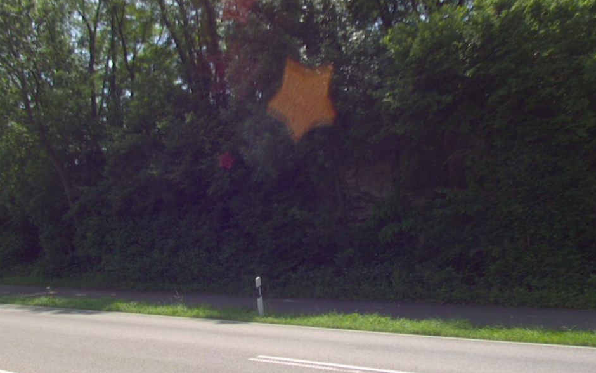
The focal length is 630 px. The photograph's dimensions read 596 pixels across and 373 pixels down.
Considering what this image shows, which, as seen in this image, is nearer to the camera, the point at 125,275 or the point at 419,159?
the point at 419,159

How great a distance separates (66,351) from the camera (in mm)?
9736

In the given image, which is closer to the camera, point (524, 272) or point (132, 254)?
point (524, 272)

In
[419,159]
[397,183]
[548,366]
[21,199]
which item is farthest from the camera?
[21,199]

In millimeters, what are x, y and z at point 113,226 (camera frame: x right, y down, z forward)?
(-9068, 1889, 30279)

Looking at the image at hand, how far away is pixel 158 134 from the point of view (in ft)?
93.2

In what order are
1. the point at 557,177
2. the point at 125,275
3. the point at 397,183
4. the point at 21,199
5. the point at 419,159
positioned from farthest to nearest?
the point at 21,199, the point at 125,275, the point at 419,159, the point at 397,183, the point at 557,177

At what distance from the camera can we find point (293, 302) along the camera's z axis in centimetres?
2163

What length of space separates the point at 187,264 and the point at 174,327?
12.9m

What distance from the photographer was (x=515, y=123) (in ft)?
64.5

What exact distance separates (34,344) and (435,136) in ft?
48.3

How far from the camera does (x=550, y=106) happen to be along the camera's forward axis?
1793 centimetres

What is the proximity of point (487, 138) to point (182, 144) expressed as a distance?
1149 centimetres

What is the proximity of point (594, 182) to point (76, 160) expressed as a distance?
25.2m

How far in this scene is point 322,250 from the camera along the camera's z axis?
85.9 ft

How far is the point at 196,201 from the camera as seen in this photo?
2897 centimetres

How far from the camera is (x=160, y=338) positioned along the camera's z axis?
11808 mm

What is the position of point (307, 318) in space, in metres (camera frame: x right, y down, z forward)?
(0.25, 3.35, 16.56)

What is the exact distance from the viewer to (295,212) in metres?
23.4

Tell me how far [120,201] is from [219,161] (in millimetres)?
7032

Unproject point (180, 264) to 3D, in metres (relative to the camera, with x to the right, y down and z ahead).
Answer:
(-5.04, 3.24, 26.57)

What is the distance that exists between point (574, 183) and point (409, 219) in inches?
237

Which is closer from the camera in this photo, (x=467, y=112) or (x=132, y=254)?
(x=467, y=112)
